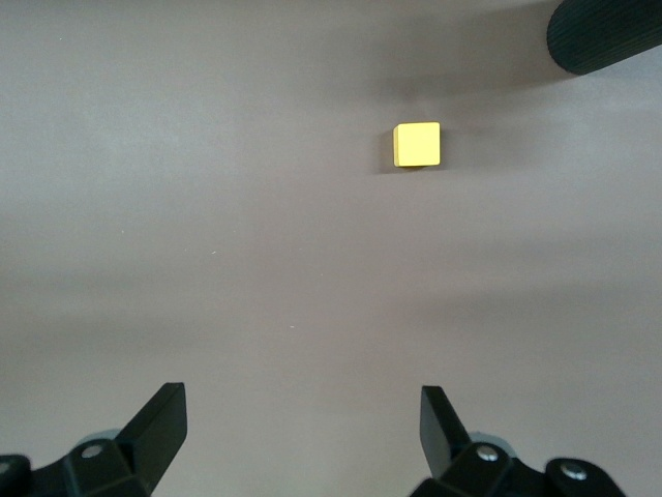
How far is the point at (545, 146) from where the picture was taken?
Close to 20.5 inches.

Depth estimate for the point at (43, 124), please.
It's 21.0 inches away.

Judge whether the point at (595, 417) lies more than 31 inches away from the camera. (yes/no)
no

